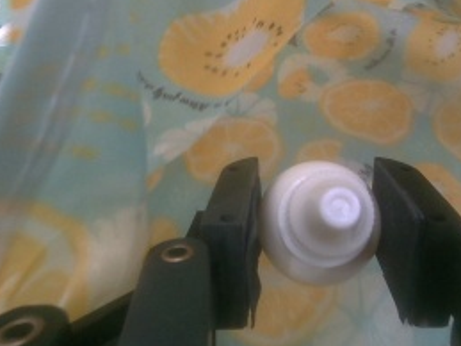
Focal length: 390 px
Q1. Does the small white plastic bottle at (321, 222) measure wider than 1.2 cm across? Return a boolean.
A1. true

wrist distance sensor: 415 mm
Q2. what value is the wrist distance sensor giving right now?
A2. the wrist distance sensor reads 415 mm.

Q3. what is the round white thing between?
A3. the two black gripper fingers

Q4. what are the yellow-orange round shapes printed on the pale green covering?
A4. they're pictures of sliced fruit that look like citrus.

Q5. Find the distance between the small white plastic bottle at (321, 222) and the camera.
A5. 8.2 cm

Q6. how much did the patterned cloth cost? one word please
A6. unknown

